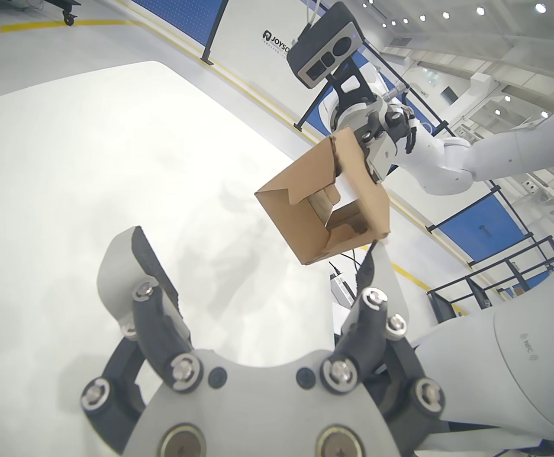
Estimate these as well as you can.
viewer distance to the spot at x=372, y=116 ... 19.7 cm.
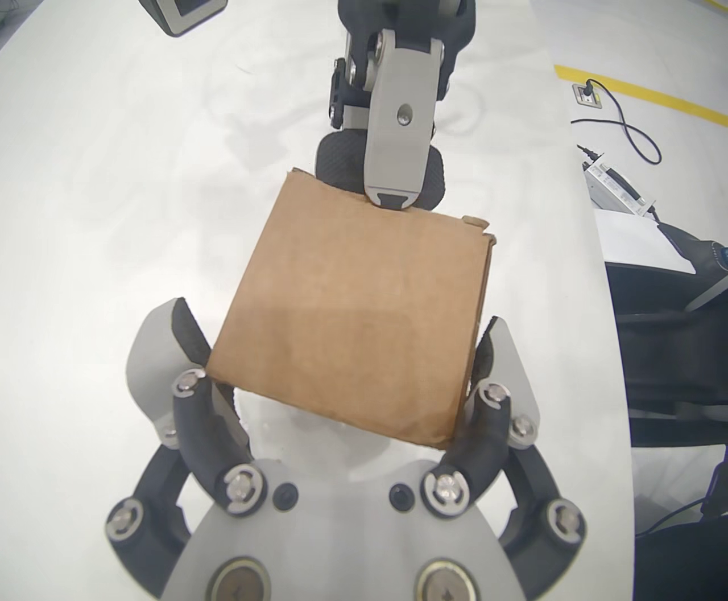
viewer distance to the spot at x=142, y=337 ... 8.5 cm.
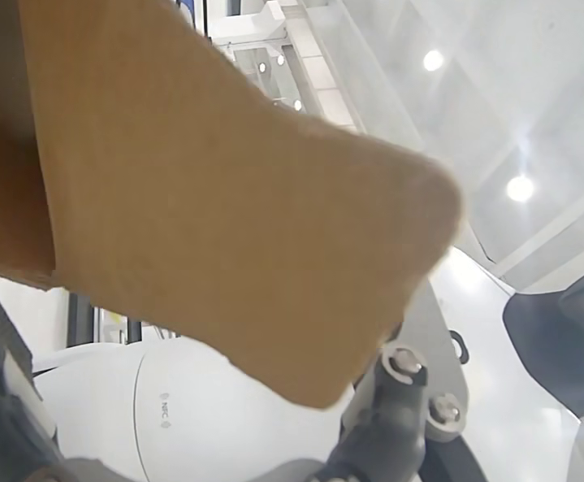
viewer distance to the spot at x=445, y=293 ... 42.1 cm.
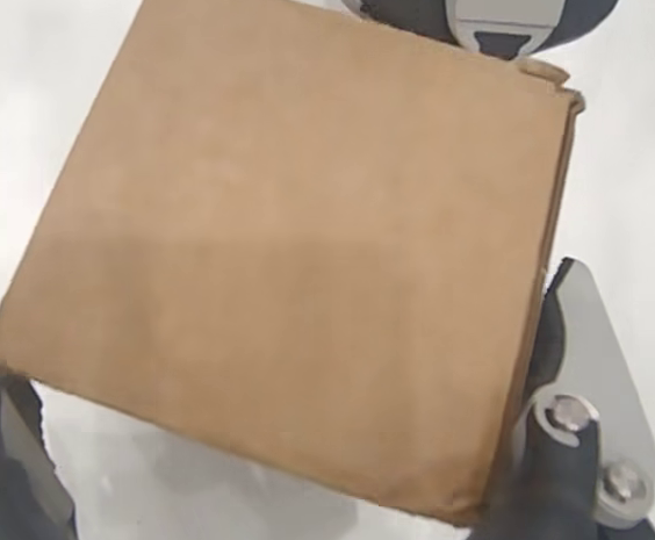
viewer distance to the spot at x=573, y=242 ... 19.3 cm.
